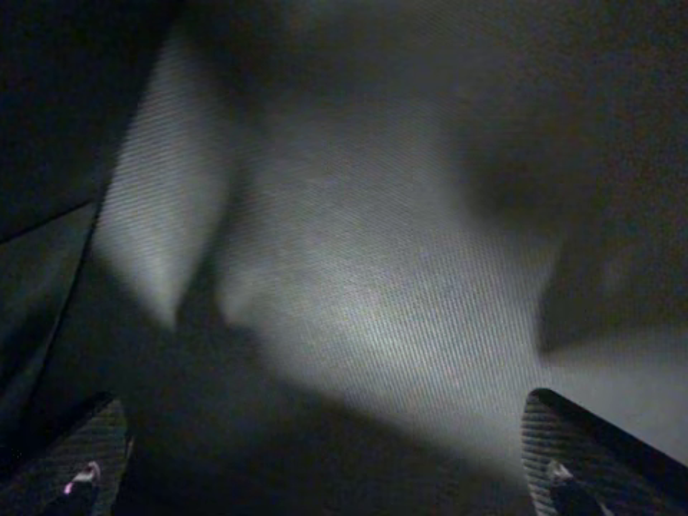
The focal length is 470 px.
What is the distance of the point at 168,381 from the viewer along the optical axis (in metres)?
0.116

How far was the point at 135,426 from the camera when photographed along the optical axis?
0.121 meters

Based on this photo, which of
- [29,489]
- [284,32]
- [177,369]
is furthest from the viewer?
[177,369]

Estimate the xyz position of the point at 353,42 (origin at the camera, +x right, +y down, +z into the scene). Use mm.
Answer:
(2, -41, 88)

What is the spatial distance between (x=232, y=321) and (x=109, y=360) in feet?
0.112

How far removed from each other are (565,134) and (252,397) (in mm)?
93

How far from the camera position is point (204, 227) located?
10.1 centimetres

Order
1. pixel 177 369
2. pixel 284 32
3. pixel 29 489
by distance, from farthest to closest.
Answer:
pixel 177 369 > pixel 284 32 > pixel 29 489

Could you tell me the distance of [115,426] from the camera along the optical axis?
0.300 ft

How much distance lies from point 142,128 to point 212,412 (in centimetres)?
7.2

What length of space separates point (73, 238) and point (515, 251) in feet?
0.315

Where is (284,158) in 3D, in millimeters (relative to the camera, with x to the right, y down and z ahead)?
(-12, -21, 96)

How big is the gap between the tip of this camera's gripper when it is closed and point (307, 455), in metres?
0.036

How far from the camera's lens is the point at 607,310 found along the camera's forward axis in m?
0.110

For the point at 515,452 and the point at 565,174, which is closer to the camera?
the point at 565,174

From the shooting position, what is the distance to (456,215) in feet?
0.331

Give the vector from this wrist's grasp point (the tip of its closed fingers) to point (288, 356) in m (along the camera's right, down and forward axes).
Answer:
(-0.008, -0.010, 0.018)

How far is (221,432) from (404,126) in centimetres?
9.0

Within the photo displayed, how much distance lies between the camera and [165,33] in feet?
0.282

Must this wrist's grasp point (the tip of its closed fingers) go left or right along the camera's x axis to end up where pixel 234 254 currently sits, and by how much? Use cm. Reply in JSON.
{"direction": "left", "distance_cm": 1.9}

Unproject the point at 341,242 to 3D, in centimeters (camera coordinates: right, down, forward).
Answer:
(-0.1, -0.3, 10.3)

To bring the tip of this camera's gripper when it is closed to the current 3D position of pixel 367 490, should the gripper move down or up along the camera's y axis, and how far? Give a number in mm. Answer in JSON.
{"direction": "down", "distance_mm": 30}

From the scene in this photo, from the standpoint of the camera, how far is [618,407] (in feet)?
0.394

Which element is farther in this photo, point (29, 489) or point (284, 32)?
point (284, 32)

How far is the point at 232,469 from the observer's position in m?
0.127

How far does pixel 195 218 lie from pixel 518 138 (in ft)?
0.227

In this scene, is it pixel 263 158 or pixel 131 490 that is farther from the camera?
pixel 131 490
